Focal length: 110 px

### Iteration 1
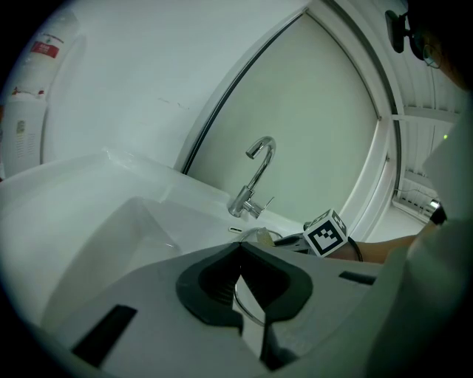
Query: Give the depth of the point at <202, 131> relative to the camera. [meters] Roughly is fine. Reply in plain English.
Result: That's 0.44 m.
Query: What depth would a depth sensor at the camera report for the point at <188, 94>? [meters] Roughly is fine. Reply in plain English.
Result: 0.27 m from the camera.
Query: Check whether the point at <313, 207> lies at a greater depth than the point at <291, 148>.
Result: yes

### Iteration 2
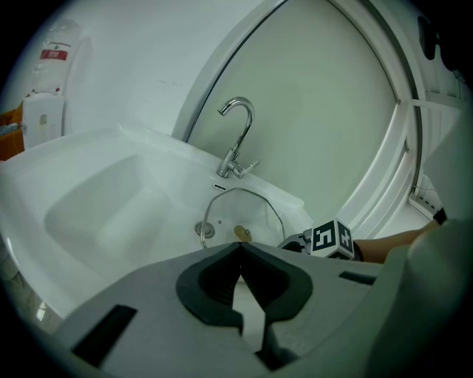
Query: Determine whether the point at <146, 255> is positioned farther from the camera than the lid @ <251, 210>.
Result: no
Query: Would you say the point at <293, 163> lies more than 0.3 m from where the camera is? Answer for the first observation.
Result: yes
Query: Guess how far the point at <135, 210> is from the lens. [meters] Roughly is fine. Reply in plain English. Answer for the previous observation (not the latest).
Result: Its depth is about 0.21 m.
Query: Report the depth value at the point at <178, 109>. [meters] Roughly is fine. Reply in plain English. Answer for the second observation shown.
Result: I'd estimate 0.34 m.
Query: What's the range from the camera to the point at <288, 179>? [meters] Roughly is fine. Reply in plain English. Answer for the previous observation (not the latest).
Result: It's 0.61 m away.
